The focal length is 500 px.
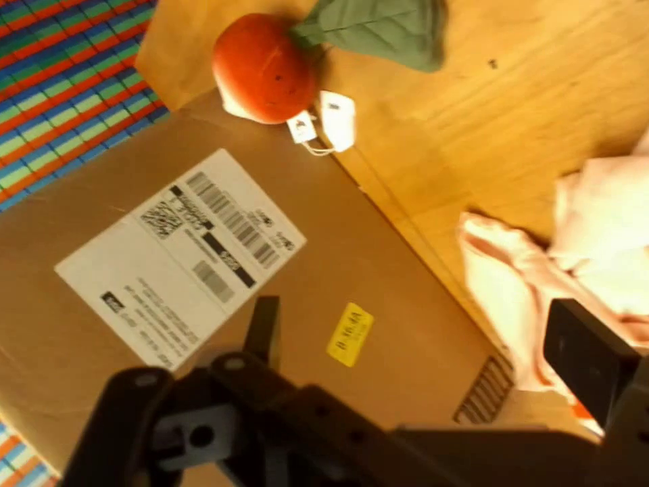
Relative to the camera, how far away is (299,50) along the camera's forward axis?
1.205 ft

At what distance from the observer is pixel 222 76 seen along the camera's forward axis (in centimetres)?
36.1

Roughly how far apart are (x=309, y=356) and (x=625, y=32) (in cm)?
28.4

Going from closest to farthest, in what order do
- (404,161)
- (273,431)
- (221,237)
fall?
(273,431) < (221,237) < (404,161)

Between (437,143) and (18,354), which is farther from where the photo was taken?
(437,143)

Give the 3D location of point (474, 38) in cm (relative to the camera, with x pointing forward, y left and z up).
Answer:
(30.5, -9.2, 12.5)

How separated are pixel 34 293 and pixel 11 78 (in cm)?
56.8

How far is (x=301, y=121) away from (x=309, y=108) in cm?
1.7

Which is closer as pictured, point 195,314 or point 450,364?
point 195,314

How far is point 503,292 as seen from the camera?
38.8cm

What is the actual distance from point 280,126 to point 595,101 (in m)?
0.24

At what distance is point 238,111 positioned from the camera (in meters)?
0.40

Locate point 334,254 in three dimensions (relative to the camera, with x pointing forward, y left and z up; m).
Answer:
(0.416, -0.009, -0.009)

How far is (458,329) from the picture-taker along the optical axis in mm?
460

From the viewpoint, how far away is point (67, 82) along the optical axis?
76.1cm

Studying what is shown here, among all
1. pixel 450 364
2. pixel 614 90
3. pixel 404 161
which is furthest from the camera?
pixel 450 364

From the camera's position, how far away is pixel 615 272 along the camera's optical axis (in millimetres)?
300

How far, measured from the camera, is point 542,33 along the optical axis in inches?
10.93

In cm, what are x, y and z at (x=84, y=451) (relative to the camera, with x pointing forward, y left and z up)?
(8.6, 4.2, -3.6)

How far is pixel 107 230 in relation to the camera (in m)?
0.33

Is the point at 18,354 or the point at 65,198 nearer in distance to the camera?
the point at 18,354

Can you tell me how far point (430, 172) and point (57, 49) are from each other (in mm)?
661

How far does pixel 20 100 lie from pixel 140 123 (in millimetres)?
167
